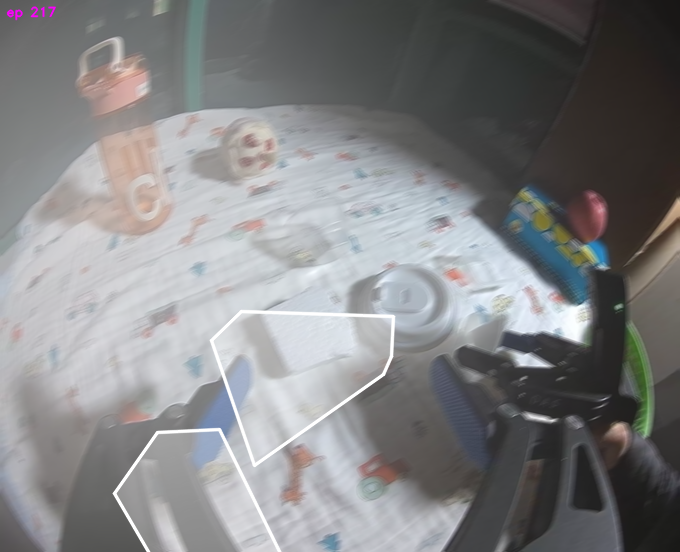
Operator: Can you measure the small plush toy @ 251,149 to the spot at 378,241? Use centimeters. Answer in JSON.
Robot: {"value_cm": 20.5}
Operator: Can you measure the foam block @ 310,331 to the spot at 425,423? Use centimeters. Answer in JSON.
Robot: {"value_cm": 12.7}
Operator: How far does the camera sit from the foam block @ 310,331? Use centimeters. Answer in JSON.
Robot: {"value_cm": 20.2}
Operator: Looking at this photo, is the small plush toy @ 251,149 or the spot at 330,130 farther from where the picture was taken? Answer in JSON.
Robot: {"value": "spot at 330,130"}
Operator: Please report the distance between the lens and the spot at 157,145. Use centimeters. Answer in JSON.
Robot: {"value_cm": 20.5}
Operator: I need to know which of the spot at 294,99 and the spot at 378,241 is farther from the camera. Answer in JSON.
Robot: {"value": "spot at 294,99"}
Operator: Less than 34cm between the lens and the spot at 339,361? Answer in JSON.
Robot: {"value": true}
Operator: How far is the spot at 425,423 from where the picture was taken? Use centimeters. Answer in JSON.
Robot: {"value_cm": 19.5}
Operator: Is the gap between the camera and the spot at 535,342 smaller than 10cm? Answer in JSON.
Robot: {"value": false}
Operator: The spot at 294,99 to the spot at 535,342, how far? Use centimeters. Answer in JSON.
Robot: {"value_cm": 64.6}
